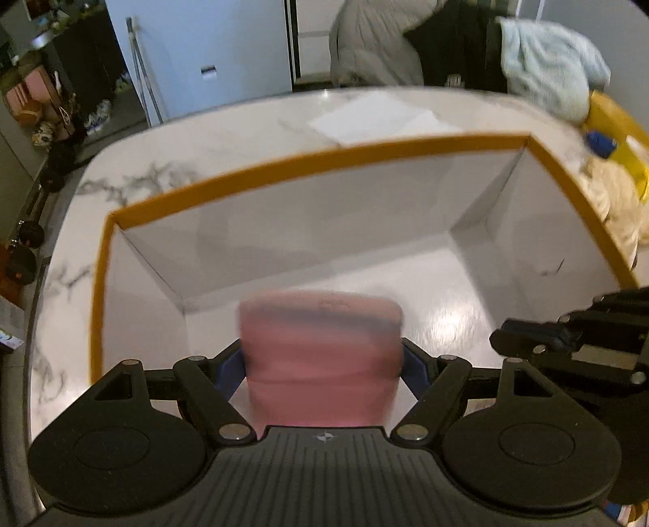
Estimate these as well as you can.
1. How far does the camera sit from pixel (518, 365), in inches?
roughly 3.2in
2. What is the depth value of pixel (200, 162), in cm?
roughly 32.6cm
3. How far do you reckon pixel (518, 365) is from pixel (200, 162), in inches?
roughly 14.3in
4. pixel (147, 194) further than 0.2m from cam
yes
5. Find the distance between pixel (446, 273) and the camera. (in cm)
roughly 24.5cm
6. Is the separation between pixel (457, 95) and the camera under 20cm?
no
